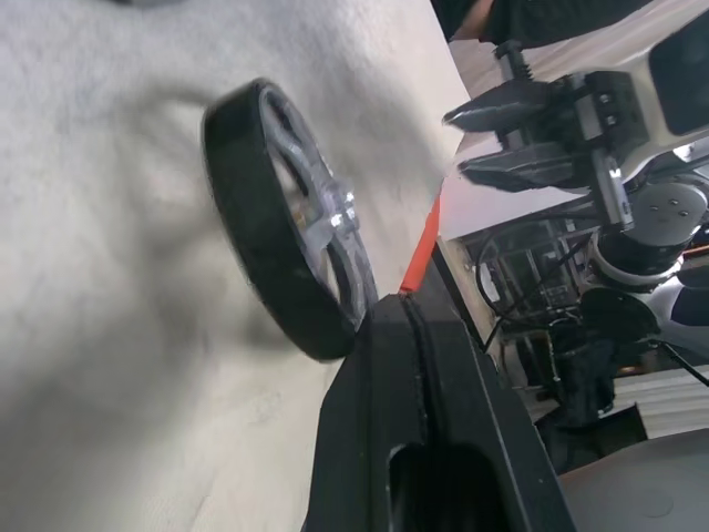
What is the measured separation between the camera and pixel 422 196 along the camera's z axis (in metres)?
0.307

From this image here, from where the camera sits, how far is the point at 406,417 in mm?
62

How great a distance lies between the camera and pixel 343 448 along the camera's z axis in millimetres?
60

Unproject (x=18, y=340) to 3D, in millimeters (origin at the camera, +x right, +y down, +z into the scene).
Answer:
(-60, 13, 77)

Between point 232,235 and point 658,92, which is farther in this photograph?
point 658,92

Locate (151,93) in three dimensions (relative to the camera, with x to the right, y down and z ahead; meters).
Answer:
(-0.056, -0.049, 0.119)

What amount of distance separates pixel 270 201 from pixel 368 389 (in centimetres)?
3.9

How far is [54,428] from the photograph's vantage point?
7.8 centimetres

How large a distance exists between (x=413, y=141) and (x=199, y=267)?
24.3 cm

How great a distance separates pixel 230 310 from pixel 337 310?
0.141ft

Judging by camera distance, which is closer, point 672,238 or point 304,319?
point 304,319

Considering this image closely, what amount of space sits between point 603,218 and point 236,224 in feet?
0.605

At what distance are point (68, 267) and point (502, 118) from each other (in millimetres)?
189

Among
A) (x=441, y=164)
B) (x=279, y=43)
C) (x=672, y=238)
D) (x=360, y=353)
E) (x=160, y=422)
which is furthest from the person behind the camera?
(x=441, y=164)

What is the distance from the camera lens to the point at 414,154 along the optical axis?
1.045 ft

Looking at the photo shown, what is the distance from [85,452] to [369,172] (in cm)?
19.1

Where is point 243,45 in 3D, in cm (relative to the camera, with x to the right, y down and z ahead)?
(-4.2, -8.5, 16.4)

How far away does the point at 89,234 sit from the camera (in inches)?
3.69

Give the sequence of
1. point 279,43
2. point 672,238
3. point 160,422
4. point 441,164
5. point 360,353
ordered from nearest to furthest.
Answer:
point 360,353
point 160,422
point 279,43
point 672,238
point 441,164

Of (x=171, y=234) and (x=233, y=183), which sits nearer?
(x=233, y=183)

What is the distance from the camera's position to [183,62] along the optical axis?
5.22 inches

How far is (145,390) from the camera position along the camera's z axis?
9.5cm

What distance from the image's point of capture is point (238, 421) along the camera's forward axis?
115 millimetres
